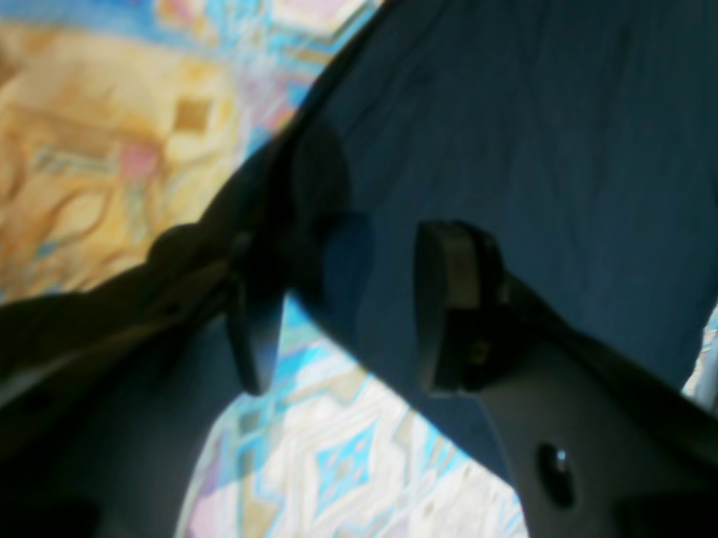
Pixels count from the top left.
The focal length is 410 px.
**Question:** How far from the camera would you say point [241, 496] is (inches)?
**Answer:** 4.9 inches

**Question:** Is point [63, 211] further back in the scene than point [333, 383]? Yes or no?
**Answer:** no

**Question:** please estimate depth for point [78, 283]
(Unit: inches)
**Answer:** 3.3 inches

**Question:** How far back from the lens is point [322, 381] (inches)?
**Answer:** 5.4 inches

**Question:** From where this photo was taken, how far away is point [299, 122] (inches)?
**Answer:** 4.3 inches

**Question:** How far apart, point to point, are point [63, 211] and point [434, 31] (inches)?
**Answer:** 4.8 inches

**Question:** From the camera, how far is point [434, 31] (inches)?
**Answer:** 5.4 inches

